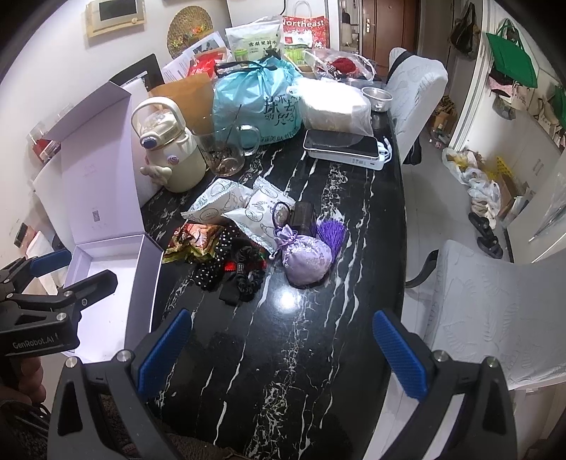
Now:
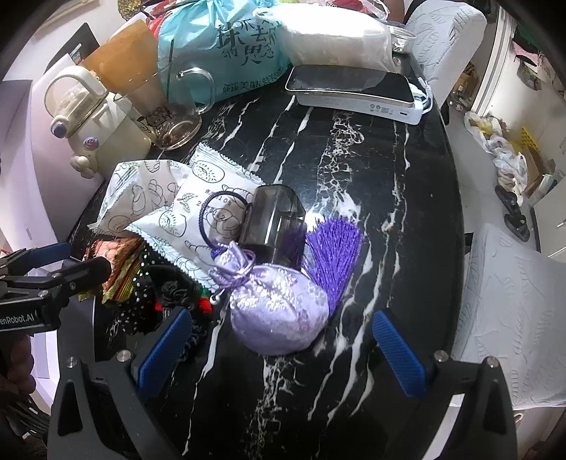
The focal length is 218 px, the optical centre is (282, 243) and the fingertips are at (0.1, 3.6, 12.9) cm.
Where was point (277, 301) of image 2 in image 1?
[309, 249]
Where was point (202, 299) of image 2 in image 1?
[262, 259]
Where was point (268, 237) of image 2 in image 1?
[303, 223]
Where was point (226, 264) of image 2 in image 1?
[285, 233]
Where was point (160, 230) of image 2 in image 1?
[245, 217]
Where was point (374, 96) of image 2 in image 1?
[354, 154]
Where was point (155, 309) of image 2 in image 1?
[224, 270]
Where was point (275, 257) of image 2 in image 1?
[306, 233]
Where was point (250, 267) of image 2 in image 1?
[296, 235]
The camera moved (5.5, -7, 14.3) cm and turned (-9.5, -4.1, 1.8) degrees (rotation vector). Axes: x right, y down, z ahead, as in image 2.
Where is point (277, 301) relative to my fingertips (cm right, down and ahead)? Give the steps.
Same point in image 1: (309, 249)
Lens distortion: small
With the camera's turn undone = (309, 249) rotated by (9.5, 4.1, -1.8) degrees = (325, 211)
Parallax in y = 211 - 301 = -90 px
Pixels from centre = 211 - 243 = -32 px
Depth = (focal length * move down - pixels from centre * move ahead) / parallax = (218 * (-7) - (-32) * 14.3) / (-90) = (-1526 - (-457.6)) / (-90) = -1068.4 / (-90) = 11.9 cm
Right of the camera = (x - centre x) * depth / focal length = (277 - 282) * 11.9 / 218 = -0.3 cm
Down from the camera = (y - centre y) * depth / focal length = (301 - 243) * 11.9 / 218 = 3.2 cm
From the fingertips = (right, down, depth) - fingertips = (-0.3, 3.2, 11.9) - (0.1, 3.6, 12.9) = (-0.4, -0.4, -1.0) cm
Between the fingers? yes
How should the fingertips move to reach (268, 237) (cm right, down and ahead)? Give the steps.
Same point in image 1: (303, 223)
Lens distortion: small
With the camera's turn undone = (303, 223) rotated by (9.5, 4.1, -1.8) degrees = (319, 184)
Parallax in y = 184 - 237 = -53 px
Pixels from centre = 184 - 243 = -59 px
Depth = (focal length * move down - pixels from centre * move ahead) / parallax = (218 * (-7) - (-59) * 14.3) / (-53) = (-1526 - (-843.7)) / (-53) = -682.3 / (-53) = 12.9 cm
Right of the camera = (x - centre x) * depth / focal length = (268 - 282) * 12.9 / 218 = -0.8 cm
Down from the camera = (y - centre y) * depth / focal length = (237 - 243) * 12.9 / 218 = -0.4 cm
From the fingertips = (right, down, depth) - fingertips = (-0.8, -0.4, 12.9) - (0.1, 3.6, 12.9) = (-0.9, -4.0, 0.0) cm
Between the fingers? no
